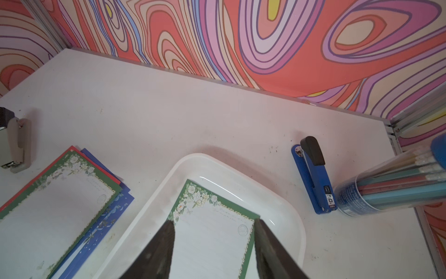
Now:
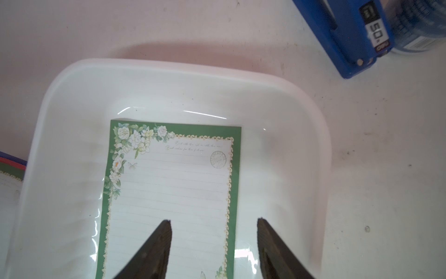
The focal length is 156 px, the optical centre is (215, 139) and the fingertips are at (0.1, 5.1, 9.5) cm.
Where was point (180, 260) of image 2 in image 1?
out of view
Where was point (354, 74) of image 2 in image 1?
[321, 213]
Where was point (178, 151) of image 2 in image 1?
[220, 214]
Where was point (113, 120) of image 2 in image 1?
[188, 179]
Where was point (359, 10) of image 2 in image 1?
[323, 186]
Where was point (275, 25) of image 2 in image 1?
[286, 171]
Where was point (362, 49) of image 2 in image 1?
[324, 203]
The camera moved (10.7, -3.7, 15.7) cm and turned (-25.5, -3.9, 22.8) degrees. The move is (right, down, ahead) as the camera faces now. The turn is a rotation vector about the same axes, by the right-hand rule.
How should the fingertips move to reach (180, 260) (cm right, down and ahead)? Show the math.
In image 1: out of view, so can't triangulate
Depth: about 18.8 cm
Right of the camera: about -4.2 cm
Down from the camera: about 13.6 cm
From the fingertips = (right, down, depth) - fingertips = (-4.2, 13.6, 18.8) - (0.1, 5.1, 9.5) = (-4.3, 8.5, 9.3) cm
Is that point where the fingertips would close? no
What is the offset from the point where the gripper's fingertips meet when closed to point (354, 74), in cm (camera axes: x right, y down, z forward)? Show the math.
In image 1: (321, 213)
Lens distortion: small, but non-square pixels can throw off triangulation
Depth: about 16.9 cm
Right of the camera: about 15.1 cm
Down from the camera: about -6.5 cm
From the fingertips = (right, down, depth) - fingertips = (15.1, -6.5, 16.9) - (0.1, 5.1, 9.5) = (15.0, -11.6, 7.4) cm
Is that point where the fingertips would close? no
